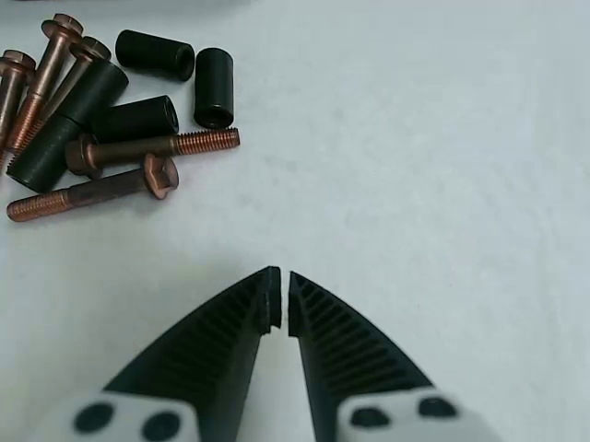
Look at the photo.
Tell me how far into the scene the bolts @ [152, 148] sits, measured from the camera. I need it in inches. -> I'd estimate 7.3 inches.
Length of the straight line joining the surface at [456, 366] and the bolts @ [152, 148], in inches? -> Best guess: 6.1 inches.
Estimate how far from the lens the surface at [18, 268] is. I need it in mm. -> The camera is 179 millimetres from the surface at [18, 268].
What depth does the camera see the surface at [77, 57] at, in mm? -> It's 204 millimetres away.
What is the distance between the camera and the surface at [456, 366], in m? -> Looks like 0.155 metres.
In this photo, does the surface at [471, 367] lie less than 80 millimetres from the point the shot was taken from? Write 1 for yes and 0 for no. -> 0
